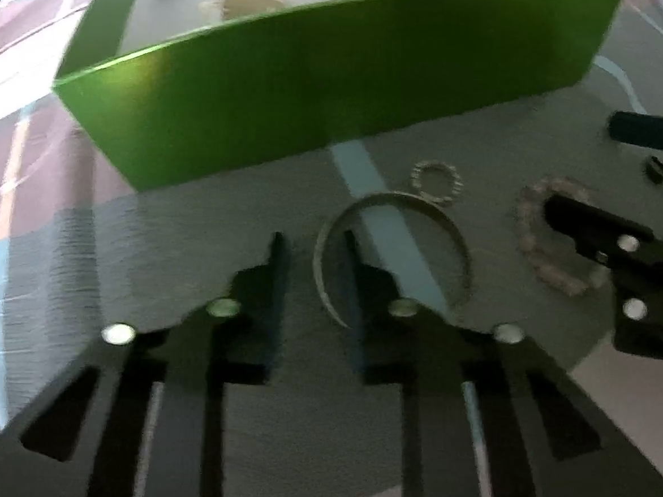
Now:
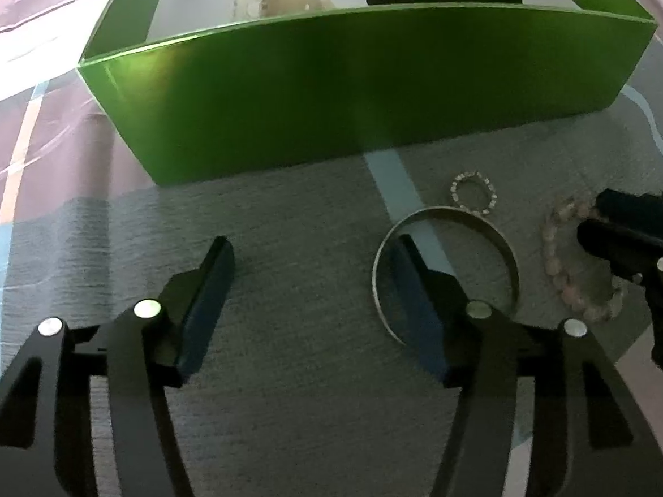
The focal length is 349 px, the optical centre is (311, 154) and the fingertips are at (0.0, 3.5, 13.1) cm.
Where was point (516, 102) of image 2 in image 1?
[484, 82]
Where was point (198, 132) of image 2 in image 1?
[169, 136]
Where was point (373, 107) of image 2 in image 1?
[332, 99]
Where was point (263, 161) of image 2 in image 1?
[235, 160]
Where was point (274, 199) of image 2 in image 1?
[247, 196]
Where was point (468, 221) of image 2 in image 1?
[426, 210]
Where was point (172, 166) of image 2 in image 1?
[149, 172]
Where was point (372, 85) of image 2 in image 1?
[336, 78]
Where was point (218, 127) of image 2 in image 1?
[187, 130]
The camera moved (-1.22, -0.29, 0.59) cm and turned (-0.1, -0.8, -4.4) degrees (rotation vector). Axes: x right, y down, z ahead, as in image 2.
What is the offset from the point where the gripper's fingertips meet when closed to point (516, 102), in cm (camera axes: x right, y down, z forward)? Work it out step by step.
Match in image 1: (484, 82)
Lens distortion: too large to triangulate
Depth by eye: about 14.3 cm
Right of the camera: about 9.7 cm
Down from the camera: about -2.5 cm
Offset = (right, down, depth) - fingertips = (9.7, -2.5, 14.3) - (0.0, 3.5, 13.1) = (9.7, -6.0, 1.2) cm
Between the fingers? no
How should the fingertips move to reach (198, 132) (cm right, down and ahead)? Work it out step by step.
Match in image 1: (169, 136)
Lens distortion: too large to triangulate
Depth by eye: about 12.3 cm
Right of the camera = (x - centre x) * depth / focal length = (198 - 311) * 12.3 / 349 = -4.0 cm
Down from the camera = (y - centre y) * depth / focal length = (132 - 154) * 12.3 / 349 = -0.8 cm
Offset = (right, down, depth) - fingertips = (-4.0, -0.8, 12.3) - (0.0, 3.5, 13.1) = (-4.0, -4.3, -0.8) cm
Between the fingers? no
